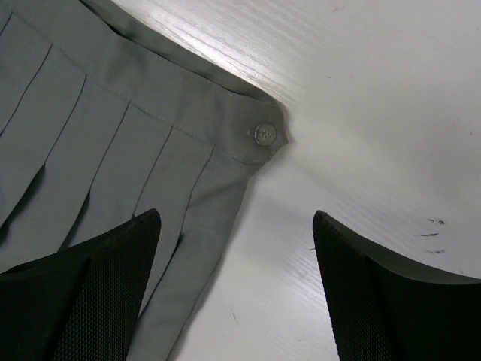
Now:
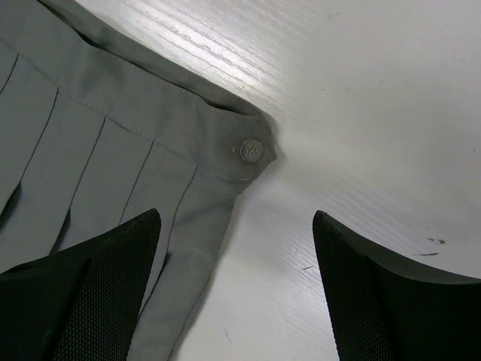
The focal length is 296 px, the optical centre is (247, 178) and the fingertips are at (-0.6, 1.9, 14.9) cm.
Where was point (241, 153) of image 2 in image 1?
[255, 136]
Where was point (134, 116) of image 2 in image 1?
[155, 102]
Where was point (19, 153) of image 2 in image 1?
[45, 136]
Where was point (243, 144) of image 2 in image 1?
[258, 127]
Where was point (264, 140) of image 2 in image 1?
[276, 125]
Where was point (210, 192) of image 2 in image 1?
[225, 173]
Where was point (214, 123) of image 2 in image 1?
[231, 107]
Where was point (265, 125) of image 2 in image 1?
[278, 111]
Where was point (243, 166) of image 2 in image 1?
[257, 148]
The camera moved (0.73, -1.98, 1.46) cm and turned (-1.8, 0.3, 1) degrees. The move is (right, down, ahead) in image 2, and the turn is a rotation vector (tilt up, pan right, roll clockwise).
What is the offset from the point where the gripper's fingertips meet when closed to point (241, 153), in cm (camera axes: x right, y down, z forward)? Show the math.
Match in image 1: (255, 136)
Lens distortion: small
With the camera's turn undone = (255, 136) rotated by (1.8, -0.3, -1) degrees = (253, 126)
Disparity in y = 126 - 153 = -27 px
Pixels from centre = 126 - 178 = -52 px
Depth = (focal length * move down - pixels from centre * move ahead) / disparity = (296 * (-1.98) - (-52) * 1.46) / (-27) = (-586.08 - (-75.92)) / (-27) = -510.16 / (-27) = 18.9 cm
Right of the camera = (x - centre x) * depth / focal length = (241 - 247) * 18.9 / 296 = -0.4 cm
Down from the camera = (y - centre y) * depth / focal length = (153 - 178) * 18.9 / 296 = -1.6 cm
Offset = (right, down, depth) - fingertips = (-0.4, -1.6, 18.9) - (-0.6, 1.9, 14.9) = (0.2, -3.5, 4.0) cm
Between the fingers? no
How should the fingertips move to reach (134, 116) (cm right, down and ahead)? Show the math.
Match in image 1: (155, 102)
Lens distortion: small
With the camera's turn undone = (155, 102) rotated by (1.8, -0.3, -1) degrees = (151, 94)
Disparity in y = 94 - 116 = -22 px
Pixels from centre = 94 - 178 = -84 px
Depth = (focal length * move down - pixels from centre * move ahead) / disparity = (296 * (-1.98) - (-84) * 1.46) / (-22) = (-586.08 - (-122.64)) / (-22) = -463.44 / (-22) = 21.1 cm
Right of the camera = (x - centre x) * depth / focal length = (134 - 247) * 21.1 / 296 = -8.1 cm
Down from the camera = (y - centre y) * depth / focal length = (116 - 178) * 21.1 / 296 = -4.4 cm
Offset = (right, down, depth) - fingertips = (-8.1, -4.4, 21.1) - (-0.6, 1.9, 14.9) = (-7.5, -6.3, 6.2) cm
Between the fingers? no
